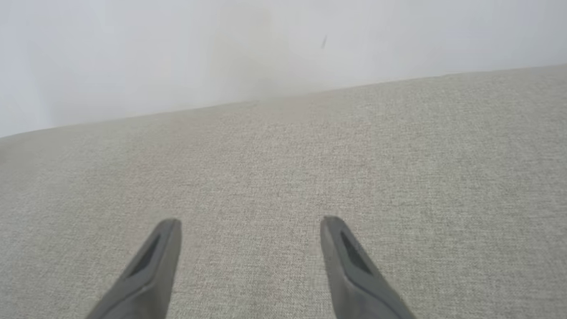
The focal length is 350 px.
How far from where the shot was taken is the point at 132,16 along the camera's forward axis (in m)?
0.546

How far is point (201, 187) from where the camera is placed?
25.9cm

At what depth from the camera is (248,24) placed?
1.712ft

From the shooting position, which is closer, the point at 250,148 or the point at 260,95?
the point at 250,148

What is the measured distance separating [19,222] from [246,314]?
230 mm

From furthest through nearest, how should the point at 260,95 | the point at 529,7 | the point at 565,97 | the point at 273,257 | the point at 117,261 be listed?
1. the point at 260,95
2. the point at 529,7
3. the point at 565,97
4. the point at 117,261
5. the point at 273,257

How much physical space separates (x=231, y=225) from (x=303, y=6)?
373 mm

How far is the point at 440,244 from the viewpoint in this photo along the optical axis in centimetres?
17.5

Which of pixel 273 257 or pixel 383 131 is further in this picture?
pixel 383 131

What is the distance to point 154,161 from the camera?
1.016ft

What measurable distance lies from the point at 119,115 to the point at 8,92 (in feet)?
0.771

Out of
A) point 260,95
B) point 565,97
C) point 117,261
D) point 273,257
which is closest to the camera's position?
point 273,257

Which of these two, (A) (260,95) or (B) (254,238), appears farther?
(A) (260,95)

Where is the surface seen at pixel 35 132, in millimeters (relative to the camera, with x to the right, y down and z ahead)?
(-353, -39, 488)

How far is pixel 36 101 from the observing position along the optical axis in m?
0.662

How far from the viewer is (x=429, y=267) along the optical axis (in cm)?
16.5

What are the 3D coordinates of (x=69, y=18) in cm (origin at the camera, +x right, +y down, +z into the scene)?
(-33.5, -21.9, 56.5)

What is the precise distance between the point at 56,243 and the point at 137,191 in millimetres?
69

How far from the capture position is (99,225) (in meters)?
0.246

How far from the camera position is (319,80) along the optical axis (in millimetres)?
542

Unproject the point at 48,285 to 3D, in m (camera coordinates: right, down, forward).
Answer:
(-0.151, 0.080, 0.206)

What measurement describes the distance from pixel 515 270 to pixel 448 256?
0.092 feet

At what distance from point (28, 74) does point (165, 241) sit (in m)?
0.708
